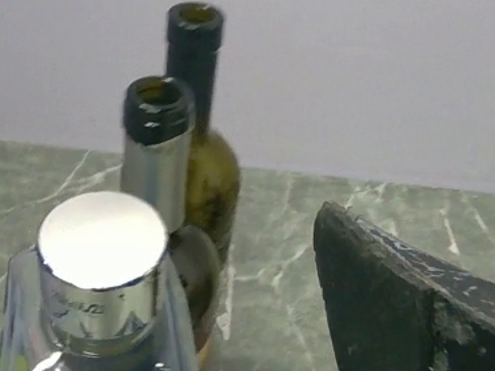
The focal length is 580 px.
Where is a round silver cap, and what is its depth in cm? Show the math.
Position in the image: (103, 234)
Opposite edges: (102, 192), (102, 354)
Size in pixels = 354 − 192 = 162 px
Physical size ≈ 4.2 cm
Distance from the camera = focal length × physical size ÷ size in pixels = 580 × 4.2 ÷ 162 = 15.0 cm
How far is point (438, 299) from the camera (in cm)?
8.4
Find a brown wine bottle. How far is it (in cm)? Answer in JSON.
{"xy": [194, 16], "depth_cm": 29.2}
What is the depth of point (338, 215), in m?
0.131
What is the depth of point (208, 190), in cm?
33.5
